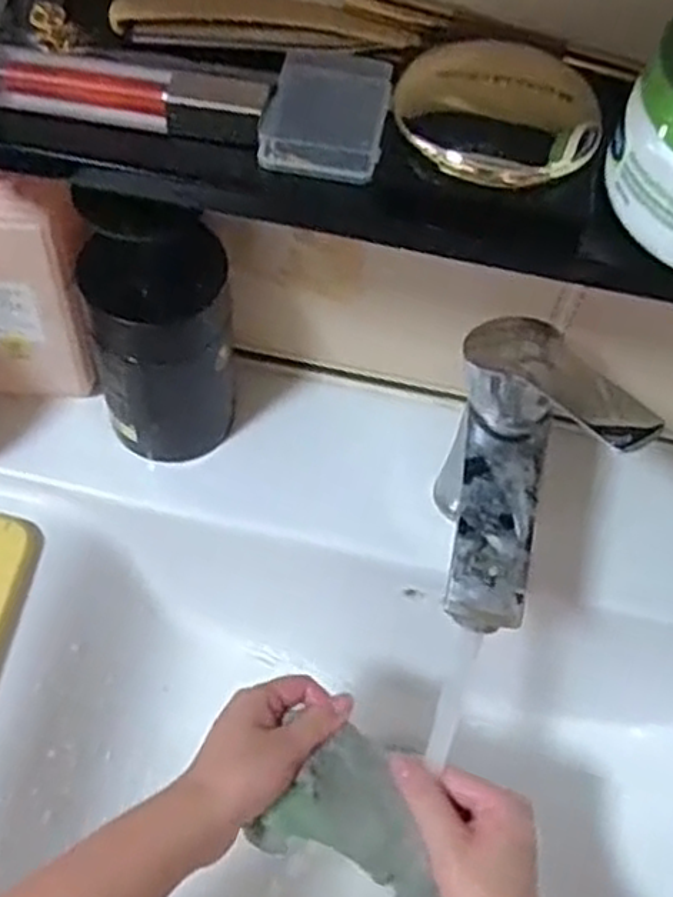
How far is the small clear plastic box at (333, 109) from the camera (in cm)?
36.0
